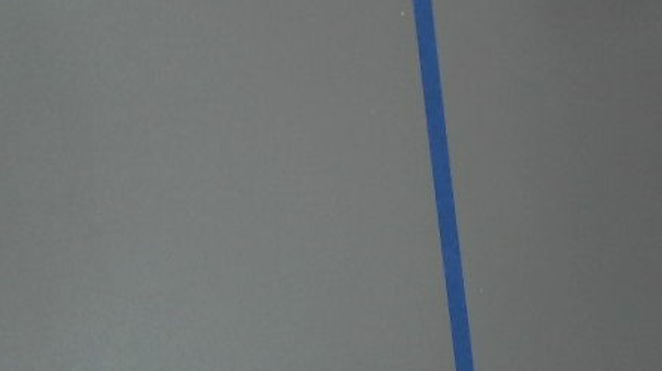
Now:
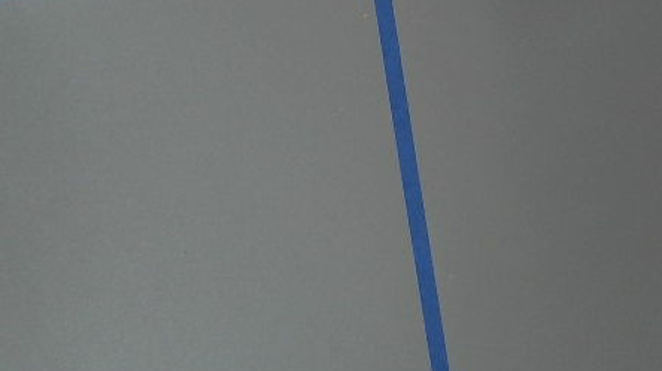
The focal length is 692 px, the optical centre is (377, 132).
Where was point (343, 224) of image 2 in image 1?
[371, 231]
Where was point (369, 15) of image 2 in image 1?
[406, 13]
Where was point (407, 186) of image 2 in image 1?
[440, 195]
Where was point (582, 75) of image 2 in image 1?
[629, 84]
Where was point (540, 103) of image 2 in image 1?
[584, 112]
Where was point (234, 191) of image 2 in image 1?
[258, 193]
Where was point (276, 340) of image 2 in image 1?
[297, 350]
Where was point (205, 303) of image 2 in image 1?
[223, 309]
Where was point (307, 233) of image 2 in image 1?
[333, 239]
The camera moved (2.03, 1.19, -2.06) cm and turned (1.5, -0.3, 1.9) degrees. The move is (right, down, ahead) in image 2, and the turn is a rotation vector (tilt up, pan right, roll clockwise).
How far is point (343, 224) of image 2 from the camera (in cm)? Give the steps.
In image 1: (371, 231)
Lens distortion: small
Without the rotation = (371, 231) rotated by (-1.5, 0.3, -1.9) degrees = (378, 250)
Shift in x = 378 − 343 = 35 px
Pixels from centre = 378 − 377 = 1 px
Depth = (focal length × move right − pixels from centre × move ahead) ÷ shift = (692 × 2.03 − 1 × (-2.06)) ÷ 35 = (1404.76 − (-2.06)) ÷ 35 = 1406.82 ÷ 35 = 40.2 cm
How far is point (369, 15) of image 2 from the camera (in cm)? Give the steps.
In image 1: (406, 13)
Lens distortion: small
Without the rotation = (406, 13) rotated by (-1.5, 0.3, -1.9) degrees = (406, 31)
Shift in x = 406 − 369 = 37 px
Pixels from centre = 406 − 377 = 29 px
Depth = (focal length × move right − pixels from centre × move ahead) ÷ shift = (692 × 2.03 − 29 × (-2.06)) ÷ 37 = (1404.76 − (-59.74)) ÷ 37 = 1464.5 ÷ 37 = 39.6 cm
